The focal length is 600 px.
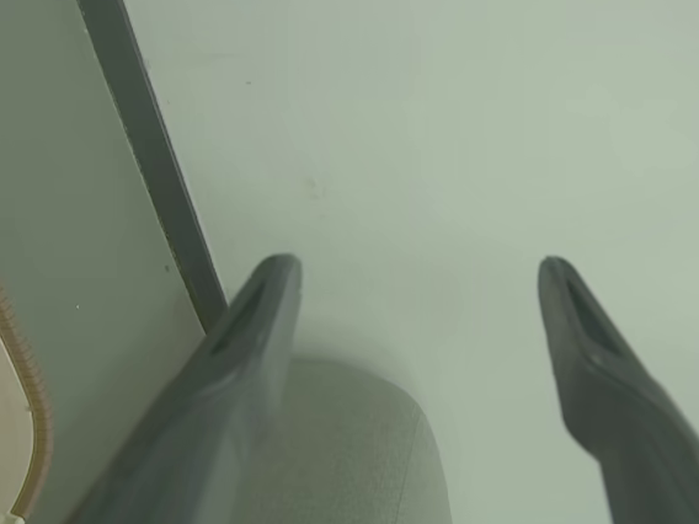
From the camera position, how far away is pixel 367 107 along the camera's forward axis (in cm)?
62.3

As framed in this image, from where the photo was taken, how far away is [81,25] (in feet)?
2.265

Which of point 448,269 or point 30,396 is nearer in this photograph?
point 30,396

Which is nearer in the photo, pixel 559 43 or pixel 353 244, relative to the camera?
pixel 559 43

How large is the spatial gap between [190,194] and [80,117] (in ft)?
0.472

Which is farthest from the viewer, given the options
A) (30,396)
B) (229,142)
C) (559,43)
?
(229,142)

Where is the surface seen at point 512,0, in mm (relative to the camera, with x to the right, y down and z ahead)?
(152, -244, 538)

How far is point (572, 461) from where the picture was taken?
32.57 inches

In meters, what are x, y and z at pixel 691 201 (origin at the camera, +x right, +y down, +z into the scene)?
(0.360, -0.065, 0.596)

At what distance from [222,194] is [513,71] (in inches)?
14.03

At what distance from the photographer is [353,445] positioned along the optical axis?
74.1 cm

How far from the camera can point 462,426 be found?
0.835 m

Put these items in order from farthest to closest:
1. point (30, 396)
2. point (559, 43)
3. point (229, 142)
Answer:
point (229, 142) → point (559, 43) → point (30, 396)

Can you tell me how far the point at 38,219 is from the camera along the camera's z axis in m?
0.640

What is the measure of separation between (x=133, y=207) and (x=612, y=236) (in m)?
0.579

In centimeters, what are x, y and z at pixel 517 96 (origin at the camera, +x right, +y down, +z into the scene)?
(16.9, -16.7, 58.3)

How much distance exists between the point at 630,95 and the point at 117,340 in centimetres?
63.1

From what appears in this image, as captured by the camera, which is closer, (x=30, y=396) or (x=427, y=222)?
(x=30, y=396)

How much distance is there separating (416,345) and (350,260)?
0.486 ft

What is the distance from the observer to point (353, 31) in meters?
0.585

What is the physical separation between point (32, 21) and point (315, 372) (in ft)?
1.703

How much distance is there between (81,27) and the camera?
2.266 feet

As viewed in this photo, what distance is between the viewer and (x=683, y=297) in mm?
655
